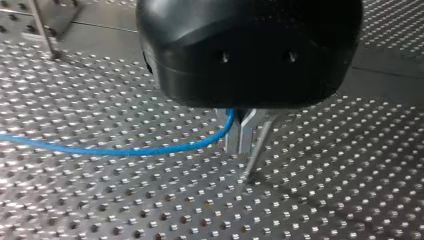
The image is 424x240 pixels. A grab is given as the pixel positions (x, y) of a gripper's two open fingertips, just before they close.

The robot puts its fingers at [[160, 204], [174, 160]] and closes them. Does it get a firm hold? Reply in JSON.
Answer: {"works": false, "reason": "misses"}

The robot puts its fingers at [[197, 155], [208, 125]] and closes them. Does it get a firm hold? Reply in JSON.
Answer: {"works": false, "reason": "slips"}

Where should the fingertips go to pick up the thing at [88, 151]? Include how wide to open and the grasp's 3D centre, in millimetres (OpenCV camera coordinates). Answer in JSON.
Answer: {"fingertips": [[142, 176], [152, 147]], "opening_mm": 36, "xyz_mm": [-71, 38, 326]}

